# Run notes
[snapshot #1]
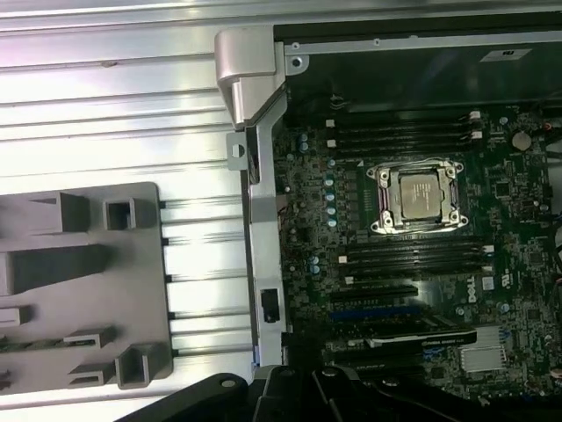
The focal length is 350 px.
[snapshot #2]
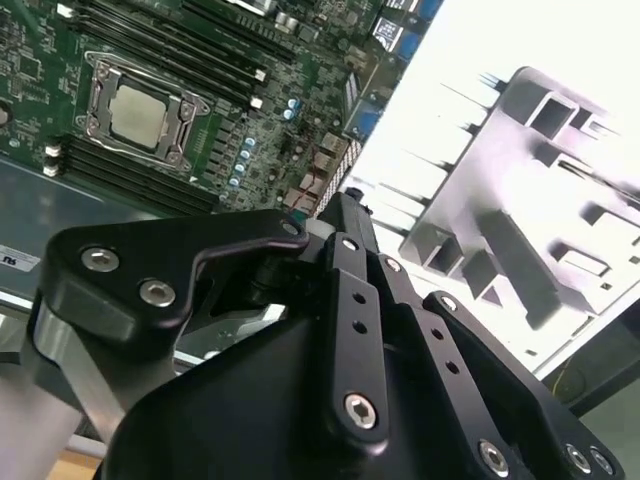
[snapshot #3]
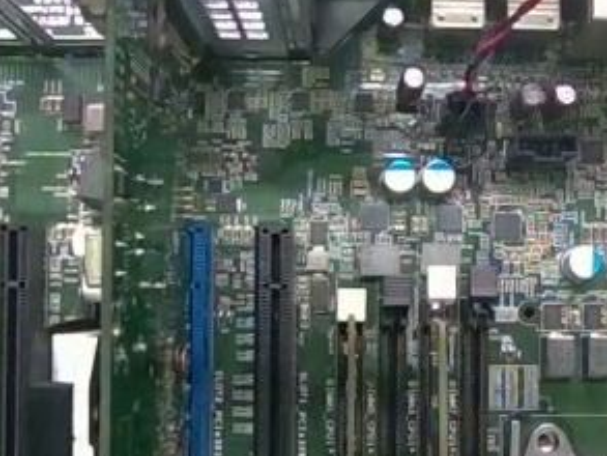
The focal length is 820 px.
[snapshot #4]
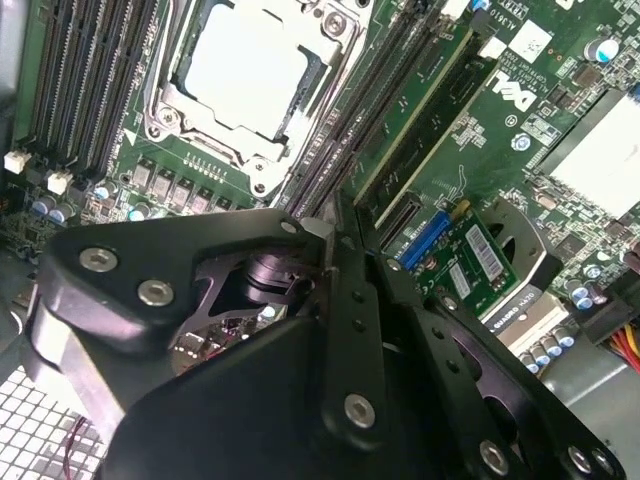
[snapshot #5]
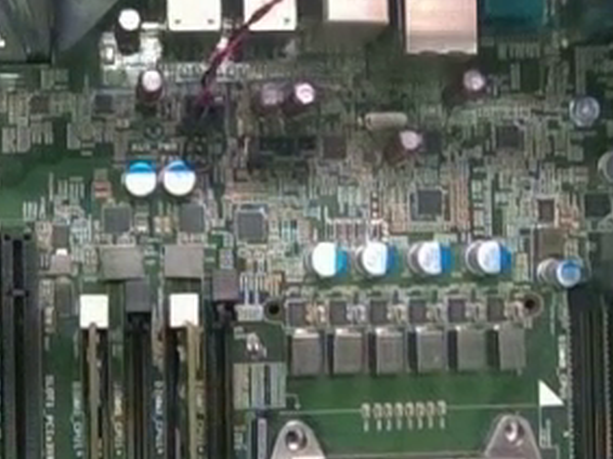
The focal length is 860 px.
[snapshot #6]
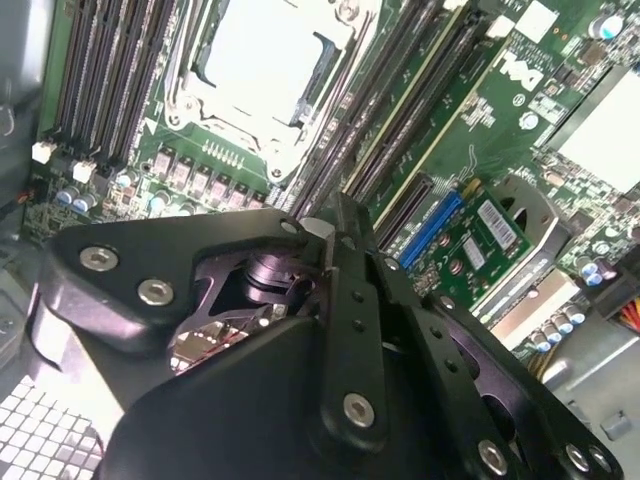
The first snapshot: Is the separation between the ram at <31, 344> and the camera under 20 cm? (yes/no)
no

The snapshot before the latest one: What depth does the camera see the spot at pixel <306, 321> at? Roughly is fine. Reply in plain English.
Roughly 22 cm from the viewpoint.

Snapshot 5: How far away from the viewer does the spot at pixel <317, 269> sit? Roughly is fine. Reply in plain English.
21 cm, roughly.

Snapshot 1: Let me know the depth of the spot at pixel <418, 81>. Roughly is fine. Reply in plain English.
It's about 29 cm away.

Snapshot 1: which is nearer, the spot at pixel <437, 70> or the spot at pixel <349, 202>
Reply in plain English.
the spot at pixel <437, 70>

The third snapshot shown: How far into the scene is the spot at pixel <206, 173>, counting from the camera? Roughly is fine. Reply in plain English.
The depth is 21 cm.

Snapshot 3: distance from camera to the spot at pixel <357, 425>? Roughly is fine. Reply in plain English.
About 20 cm from the camera.

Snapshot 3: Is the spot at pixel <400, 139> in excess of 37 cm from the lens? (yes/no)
no

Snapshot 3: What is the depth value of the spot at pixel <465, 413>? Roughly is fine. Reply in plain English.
20 cm from the camera.

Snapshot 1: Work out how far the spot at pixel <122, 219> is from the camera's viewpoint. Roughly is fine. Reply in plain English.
Maybe 35 cm.

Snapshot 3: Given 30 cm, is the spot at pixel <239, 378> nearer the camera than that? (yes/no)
yes

